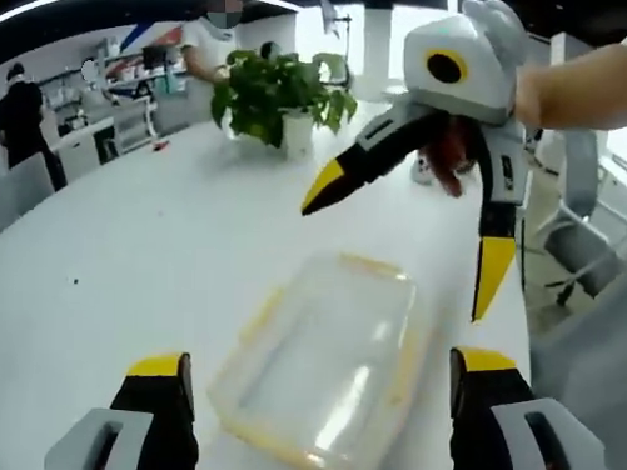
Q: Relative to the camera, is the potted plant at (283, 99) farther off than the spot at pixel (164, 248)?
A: Yes.
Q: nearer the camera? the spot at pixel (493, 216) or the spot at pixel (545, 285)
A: The spot at pixel (493, 216).
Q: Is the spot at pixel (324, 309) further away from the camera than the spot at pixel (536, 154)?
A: No.
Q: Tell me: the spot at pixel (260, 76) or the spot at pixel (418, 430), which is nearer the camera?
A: The spot at pixel (418, 430).
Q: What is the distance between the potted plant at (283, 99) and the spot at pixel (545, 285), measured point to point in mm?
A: 1683 mm.
